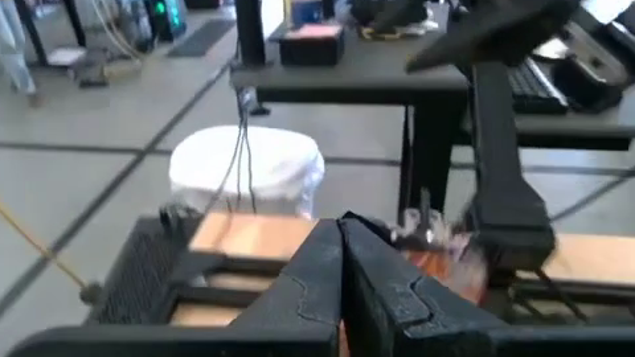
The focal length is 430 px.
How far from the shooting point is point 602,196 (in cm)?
206.6

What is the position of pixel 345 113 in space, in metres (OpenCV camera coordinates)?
(0.188, -0.441, 2.876)

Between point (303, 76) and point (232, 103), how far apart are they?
238.9 centimetres

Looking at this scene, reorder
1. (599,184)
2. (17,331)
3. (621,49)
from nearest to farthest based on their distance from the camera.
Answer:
(621,49) < (17,331) < (599,184)

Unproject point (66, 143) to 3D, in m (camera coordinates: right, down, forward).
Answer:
(-1.578, -0.221, 2.623)

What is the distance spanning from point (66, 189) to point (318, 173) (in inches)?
65.22

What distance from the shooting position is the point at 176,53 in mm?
4010

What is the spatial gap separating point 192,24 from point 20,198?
3295 millimetres

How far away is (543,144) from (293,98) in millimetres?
441

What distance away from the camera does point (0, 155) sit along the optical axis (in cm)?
253.7

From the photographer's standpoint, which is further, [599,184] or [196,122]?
[196,122]

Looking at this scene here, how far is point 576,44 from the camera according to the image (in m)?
0.216

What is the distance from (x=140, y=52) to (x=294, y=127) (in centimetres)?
222.8

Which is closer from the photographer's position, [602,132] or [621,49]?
[621,49]

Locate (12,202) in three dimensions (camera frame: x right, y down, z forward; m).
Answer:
(-1.564, 0.125, 2.128)

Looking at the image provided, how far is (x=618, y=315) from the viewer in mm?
476

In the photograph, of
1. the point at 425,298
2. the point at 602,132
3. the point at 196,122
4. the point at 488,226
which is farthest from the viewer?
the point at 196,122

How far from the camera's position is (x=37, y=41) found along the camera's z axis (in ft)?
11.919

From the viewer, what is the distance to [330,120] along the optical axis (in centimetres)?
279.4

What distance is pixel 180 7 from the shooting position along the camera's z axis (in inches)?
176.19

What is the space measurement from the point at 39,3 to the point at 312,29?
4.531 m

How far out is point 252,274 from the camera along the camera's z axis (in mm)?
548
